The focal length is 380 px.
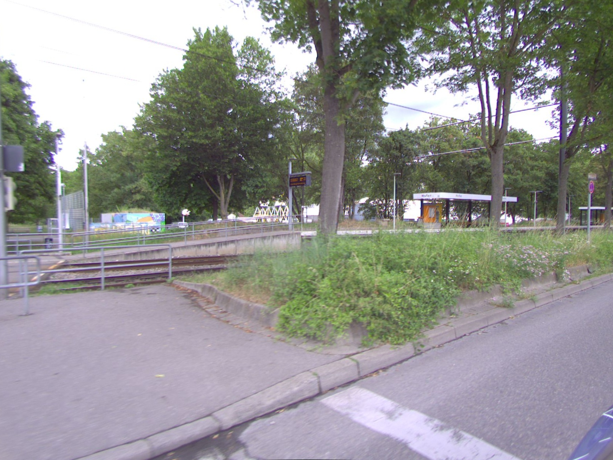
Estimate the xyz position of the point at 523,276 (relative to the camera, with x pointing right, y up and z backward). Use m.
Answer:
(4.63, -0.95, -8.10)

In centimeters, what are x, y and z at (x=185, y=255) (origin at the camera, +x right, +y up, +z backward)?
(-537, -107, -1692)

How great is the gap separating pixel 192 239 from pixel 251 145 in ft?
24.5

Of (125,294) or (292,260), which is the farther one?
(125,294)

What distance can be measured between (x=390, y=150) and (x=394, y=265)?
30.4 metres

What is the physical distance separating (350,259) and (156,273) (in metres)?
8.46

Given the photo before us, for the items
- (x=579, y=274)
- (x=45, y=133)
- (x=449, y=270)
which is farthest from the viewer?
(x=45, y=133)

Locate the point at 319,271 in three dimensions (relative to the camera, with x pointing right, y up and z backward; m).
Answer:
(0.18, -0.56, -5.30)

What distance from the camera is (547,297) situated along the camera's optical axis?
749cm

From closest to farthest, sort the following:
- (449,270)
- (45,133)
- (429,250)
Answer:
(449,270), (429,250), (45,133)

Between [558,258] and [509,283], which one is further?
[558,258]

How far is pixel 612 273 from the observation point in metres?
10.8

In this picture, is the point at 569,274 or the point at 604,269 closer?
the point at 569,274

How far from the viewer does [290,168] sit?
22.9 meters

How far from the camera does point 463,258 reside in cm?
651

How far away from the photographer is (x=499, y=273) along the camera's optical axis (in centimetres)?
748

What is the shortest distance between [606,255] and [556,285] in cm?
598

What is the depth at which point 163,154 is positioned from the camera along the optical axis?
23.2 metres

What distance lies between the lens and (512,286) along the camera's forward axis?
7402 millimetres

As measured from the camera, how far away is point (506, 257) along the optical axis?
7.62 m

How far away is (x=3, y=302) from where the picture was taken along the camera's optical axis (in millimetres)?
7013

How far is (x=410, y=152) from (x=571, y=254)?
2312 centimetres

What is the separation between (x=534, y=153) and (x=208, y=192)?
43561 millimetres
